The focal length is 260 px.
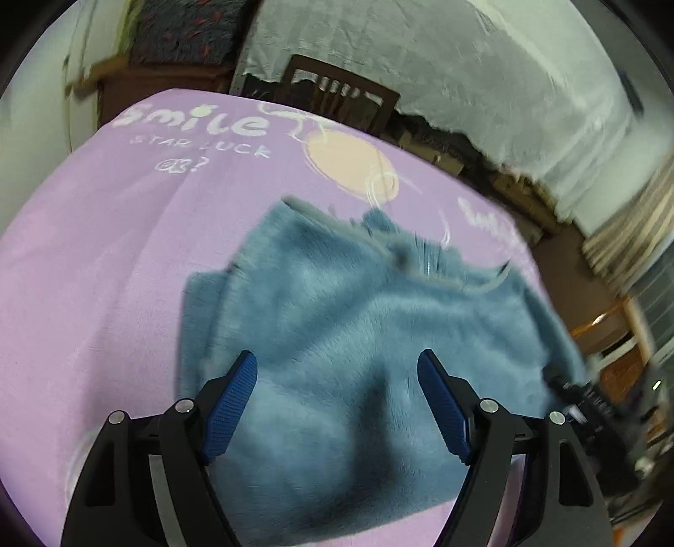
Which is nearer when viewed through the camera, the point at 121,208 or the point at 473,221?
the point at 121,208

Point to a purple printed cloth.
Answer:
(93, 253)

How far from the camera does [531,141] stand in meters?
0.816

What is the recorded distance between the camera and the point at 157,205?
0.177m

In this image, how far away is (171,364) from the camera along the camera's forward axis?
124 mm

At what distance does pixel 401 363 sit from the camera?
150 millimetres

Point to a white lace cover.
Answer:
(464, 63)

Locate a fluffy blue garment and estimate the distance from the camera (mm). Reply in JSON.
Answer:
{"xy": [337, 320], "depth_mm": 147}

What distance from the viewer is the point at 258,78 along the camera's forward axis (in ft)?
2.199

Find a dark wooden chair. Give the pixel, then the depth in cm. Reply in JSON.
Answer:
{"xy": [337, 91], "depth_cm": 61.8}

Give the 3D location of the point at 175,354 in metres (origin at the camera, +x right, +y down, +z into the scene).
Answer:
(-0.096, 0.040, 0.128)

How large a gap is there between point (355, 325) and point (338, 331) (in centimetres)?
1.2

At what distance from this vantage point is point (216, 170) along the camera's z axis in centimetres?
23.1

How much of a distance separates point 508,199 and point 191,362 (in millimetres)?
1433

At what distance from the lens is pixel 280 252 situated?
0.145 meters

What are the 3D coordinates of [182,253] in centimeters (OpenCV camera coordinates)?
(-11.5, -2.4, 16.6)

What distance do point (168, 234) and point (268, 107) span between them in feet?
1.047

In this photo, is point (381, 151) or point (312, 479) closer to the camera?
point (312, 479)

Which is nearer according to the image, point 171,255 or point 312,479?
point 312,479

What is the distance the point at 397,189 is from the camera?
0.364 metres

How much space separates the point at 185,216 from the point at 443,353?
0.229 meters
